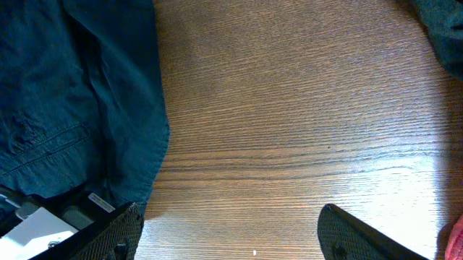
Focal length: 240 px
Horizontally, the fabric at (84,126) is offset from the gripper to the left.
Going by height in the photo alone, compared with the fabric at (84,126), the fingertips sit lower.
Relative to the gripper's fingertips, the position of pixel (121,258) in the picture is lower.
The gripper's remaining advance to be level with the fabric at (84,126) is 5.8 in.
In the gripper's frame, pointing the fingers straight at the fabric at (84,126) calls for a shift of 6.0 in to the left and 1.1 in down.
